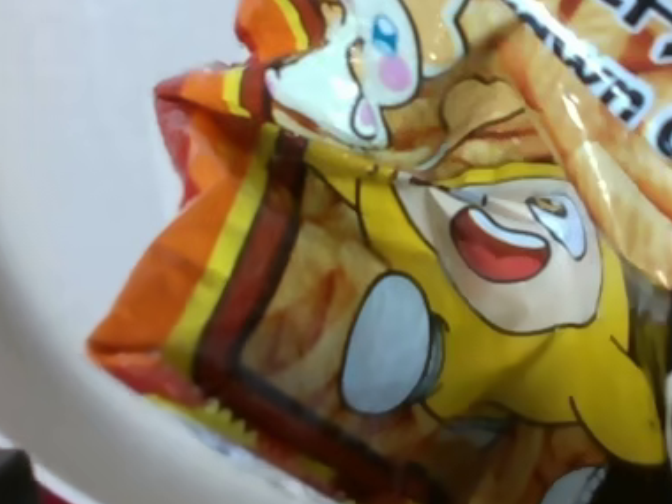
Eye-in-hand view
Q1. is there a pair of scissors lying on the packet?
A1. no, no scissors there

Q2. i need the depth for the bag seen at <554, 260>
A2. 18.0 cm

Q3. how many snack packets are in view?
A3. There is one snack packet.

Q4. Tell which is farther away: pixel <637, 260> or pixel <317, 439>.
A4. pixel <317, 439>

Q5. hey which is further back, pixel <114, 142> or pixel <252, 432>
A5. pixel <114, 142>

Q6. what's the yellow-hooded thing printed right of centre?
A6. a cartoon character with an open mouth

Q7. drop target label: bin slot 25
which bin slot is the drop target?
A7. The drop target is bin slot 25.

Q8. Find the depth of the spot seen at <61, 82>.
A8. 21.6 cm

